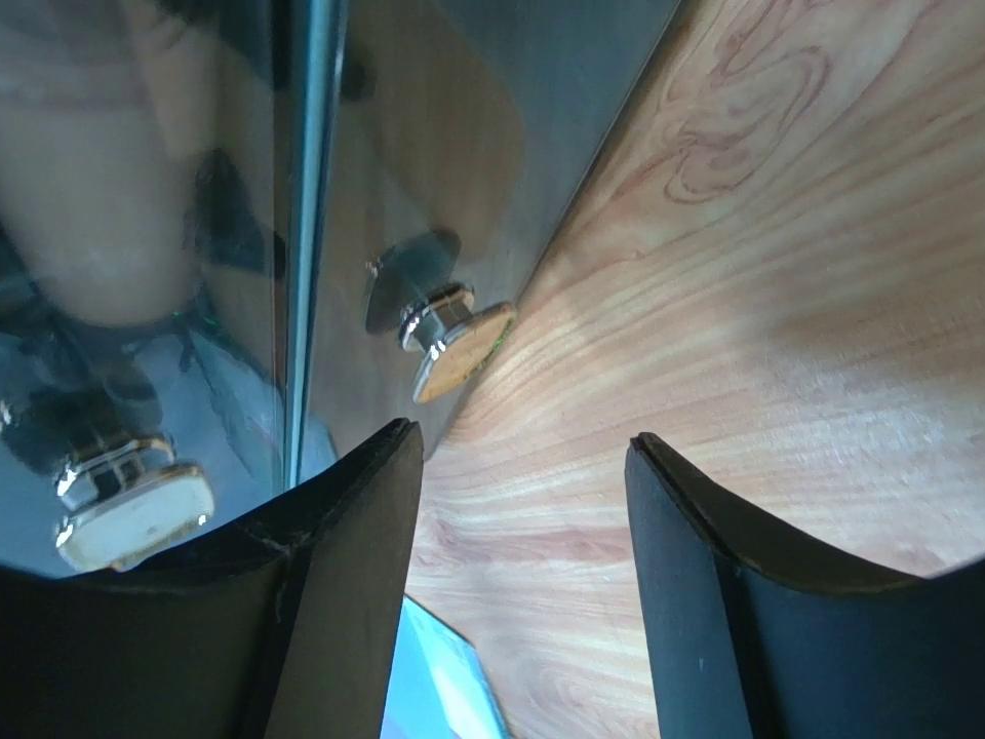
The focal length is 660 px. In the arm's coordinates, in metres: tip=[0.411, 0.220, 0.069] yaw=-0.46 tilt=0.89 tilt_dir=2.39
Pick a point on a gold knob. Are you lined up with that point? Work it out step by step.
Gold knob: pixel (454, 331)
Where the gripper would land if lowered vertically: (672, 353)
Error right in the picture ≈ -0.029 m
Error up in the picture ≈ 0.014 m
Picture right, in the arm's axes = (cos(yaw), sin(yaw)) = (cos(-0.46), sin(-0.46)) = (0.896, -0.444)
Picture up, in the arm's axes = (-sin(yaw), cos(yaw)) = (0.444, 0.896)
Move = error right × picture right + error up × picture up = -0.029 × (0.896, -0.444) + 0.014 × (0.444, 0.896) = (-0.020, 0.025) m
Target = tip + move = (0.411, 0.220) + (-0.020, 0.025) = (0.391, 0.245) m
Length of the move = √((-0.020)² + 0.025²) = 0.032 m
Lined up (within 0.02 m)? 0.032 ≥ 0.02, so no
